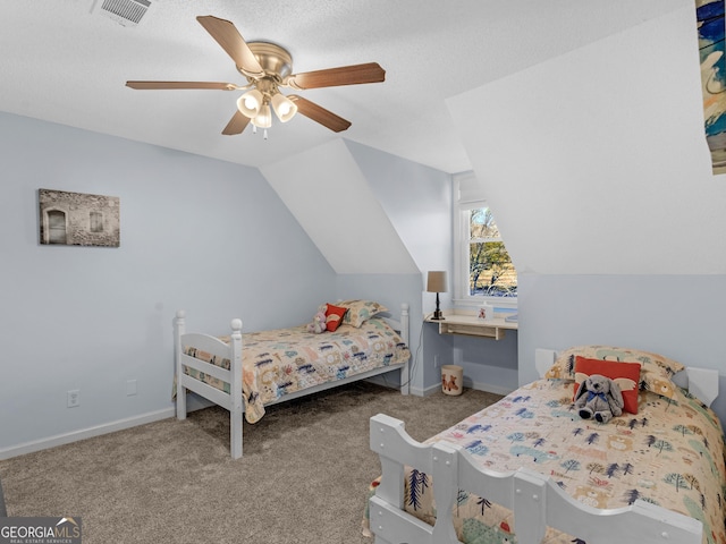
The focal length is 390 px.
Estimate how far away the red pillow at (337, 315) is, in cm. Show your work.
Opposite edges: (333, 304), (333, 332)
Actual size: about 29.0 cm
Size in the image = 332 - 304 = 28 px
Distance from the camera = focal length * actual size / size in the image = 390 * 29.0 / 28 = 403.9 cm
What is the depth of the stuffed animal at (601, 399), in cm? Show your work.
Opposite edges: (574, 401), (623, 401)
Actual size: about 25.5 cm
Size in the image = 623 - 574 = 49 px
Distance from the camera = focal length * actual size / size in the image = 390 * 25.5 / 49 = 203.0 cm
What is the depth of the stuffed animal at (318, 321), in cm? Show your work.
Opposite edges: (321, 306), (321, 333)
Actual size: about 27.9 cm
Size in the image = 333 - 306 = 27 px
Distance from the camera = focal length * actual size / size in the image = 390 * 27.9 / 27 = 403.0 cm
